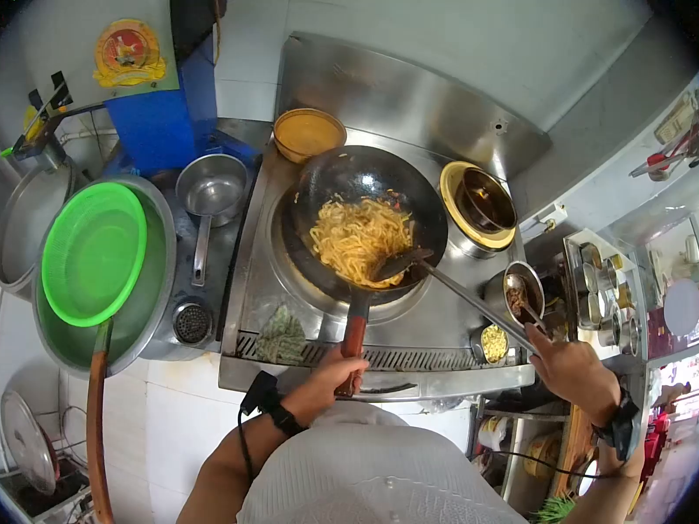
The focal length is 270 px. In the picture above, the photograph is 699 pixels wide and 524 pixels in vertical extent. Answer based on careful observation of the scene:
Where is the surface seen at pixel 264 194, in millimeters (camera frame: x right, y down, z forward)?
(-213, -171, 640)

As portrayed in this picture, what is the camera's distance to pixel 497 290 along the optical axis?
727mm

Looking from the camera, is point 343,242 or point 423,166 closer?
point 343,242

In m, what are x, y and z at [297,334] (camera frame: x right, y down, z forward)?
(-0.112, 0.156, 0.555)

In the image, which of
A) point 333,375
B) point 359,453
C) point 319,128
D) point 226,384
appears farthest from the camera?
point 319,128

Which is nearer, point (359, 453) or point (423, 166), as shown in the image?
point (359, 453)

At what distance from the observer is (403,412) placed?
3.923 feet

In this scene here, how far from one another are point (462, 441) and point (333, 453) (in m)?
1.54

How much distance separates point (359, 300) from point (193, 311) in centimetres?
34.6

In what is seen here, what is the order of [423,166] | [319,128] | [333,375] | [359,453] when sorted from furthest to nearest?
[423,166] → [319,128] → [333,375] → [359,453]

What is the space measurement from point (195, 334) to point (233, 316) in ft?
0.30

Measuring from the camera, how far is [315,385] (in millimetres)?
356

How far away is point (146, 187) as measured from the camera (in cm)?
42.5

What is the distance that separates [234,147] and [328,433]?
26.87 inches

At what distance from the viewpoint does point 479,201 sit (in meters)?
0.78

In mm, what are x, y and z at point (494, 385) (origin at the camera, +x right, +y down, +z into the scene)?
(407, 337, 609)

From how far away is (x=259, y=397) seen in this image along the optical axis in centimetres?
32.7

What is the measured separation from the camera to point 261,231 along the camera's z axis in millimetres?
619

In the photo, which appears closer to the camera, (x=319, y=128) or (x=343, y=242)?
(x=343, y=242)

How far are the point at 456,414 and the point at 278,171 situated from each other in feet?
5.01

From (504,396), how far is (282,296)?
123.0 cm

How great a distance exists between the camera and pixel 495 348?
2.032 feet

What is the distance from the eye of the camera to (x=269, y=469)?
0.699 ft
